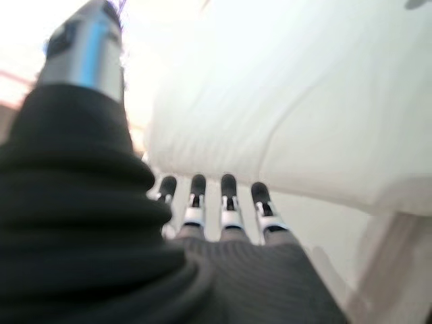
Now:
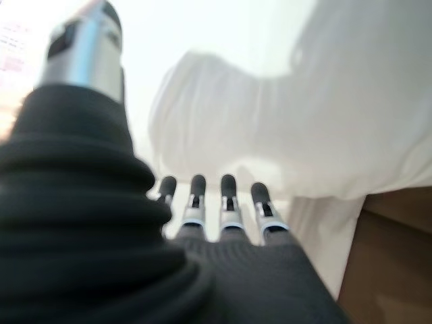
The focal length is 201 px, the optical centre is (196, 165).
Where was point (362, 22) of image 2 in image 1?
out of view
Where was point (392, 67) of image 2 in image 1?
out of view
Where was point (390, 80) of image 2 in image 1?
out of view
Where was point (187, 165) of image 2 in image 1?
[281, 181]
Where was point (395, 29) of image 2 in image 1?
out of view
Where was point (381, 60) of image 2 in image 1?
out of view
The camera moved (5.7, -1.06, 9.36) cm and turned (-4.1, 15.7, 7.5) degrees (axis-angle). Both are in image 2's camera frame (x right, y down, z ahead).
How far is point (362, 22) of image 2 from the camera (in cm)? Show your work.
Same point in image 1: out of view, so can't triangulate
Estimated depth ≈ 15.3 cm
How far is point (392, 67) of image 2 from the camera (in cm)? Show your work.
Same point in image 1: out of view, so can't triangulate
Estimated depth ≈ 14.4 cm
